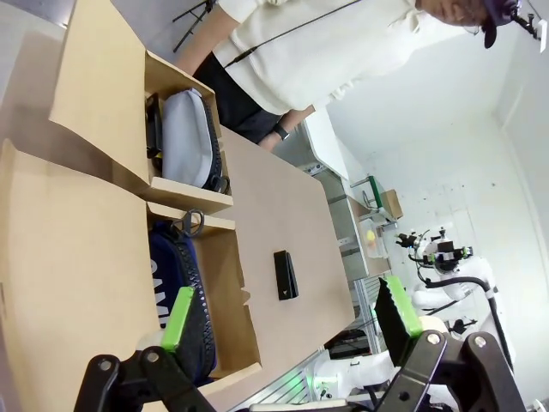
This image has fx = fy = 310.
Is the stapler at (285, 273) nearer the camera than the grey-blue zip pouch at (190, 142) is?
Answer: No.
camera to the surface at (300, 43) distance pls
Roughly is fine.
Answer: 69cm.
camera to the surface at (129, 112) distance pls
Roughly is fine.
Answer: 34cm.
